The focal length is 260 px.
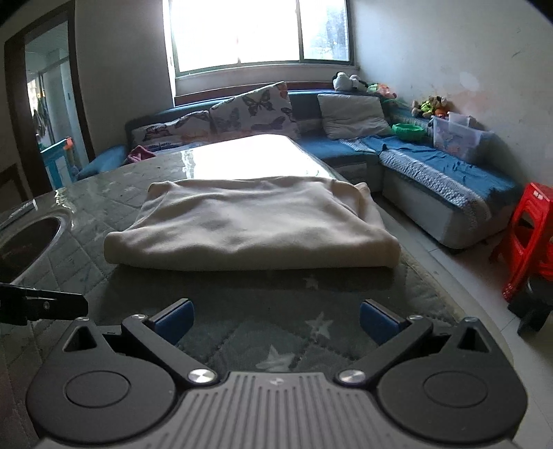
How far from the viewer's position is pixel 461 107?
1391 millimetres

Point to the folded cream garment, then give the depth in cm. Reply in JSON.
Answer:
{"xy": [255, 225], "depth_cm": 23.0}

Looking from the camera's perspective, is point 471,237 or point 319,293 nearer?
point 319,293

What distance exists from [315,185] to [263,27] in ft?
9.450

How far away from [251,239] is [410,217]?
1.478 meters

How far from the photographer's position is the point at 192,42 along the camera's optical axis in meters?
2.005

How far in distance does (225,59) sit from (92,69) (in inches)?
55.69

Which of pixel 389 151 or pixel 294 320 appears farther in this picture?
pixel 389 151

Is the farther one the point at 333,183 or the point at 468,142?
the point at 468,142

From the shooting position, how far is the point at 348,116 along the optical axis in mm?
1888

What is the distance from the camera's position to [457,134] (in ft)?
4.317

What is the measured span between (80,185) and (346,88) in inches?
86.95

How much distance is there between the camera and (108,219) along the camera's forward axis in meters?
0.335

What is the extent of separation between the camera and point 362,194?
0.275m

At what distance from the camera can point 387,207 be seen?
5.197 ft

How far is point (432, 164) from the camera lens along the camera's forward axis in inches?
50.05

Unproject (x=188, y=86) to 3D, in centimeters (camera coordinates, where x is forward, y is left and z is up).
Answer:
(214.2, 88.7, 153.5)

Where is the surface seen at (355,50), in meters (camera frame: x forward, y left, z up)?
(2.369, -0.936, 2.268)
